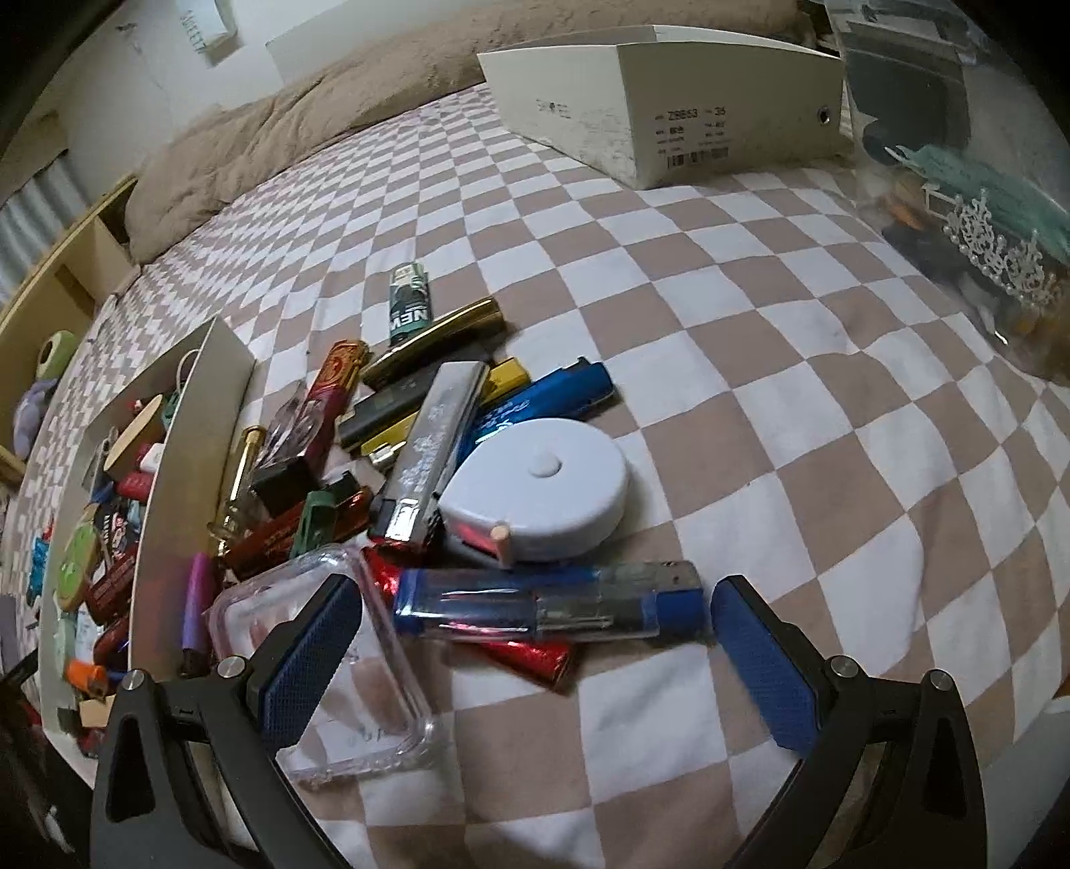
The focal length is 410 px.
The blue lighter at column 549, row 605 needs to end up where the half-filled container at column 194, row 428 is; how far left/right, up/down and forward/back should it go by the camera's axes? (in cm)
=> Left 19.8 cm, up 5.6 cm and forward 7.0 cm
The tape measure is where the half-filled container at column 194, row 428 needs to go. Does it have to move closer to the camera or farther from the camera?
=> Closer
Someone wants to drag the half-filled container at column 194, row 428 to the tape measure. Do they drag it right or left in the picture?
=> Right
Based on the photo, is the tape measure narrow enough to grip with fingers that open to 2 cm? True or false?
=> False
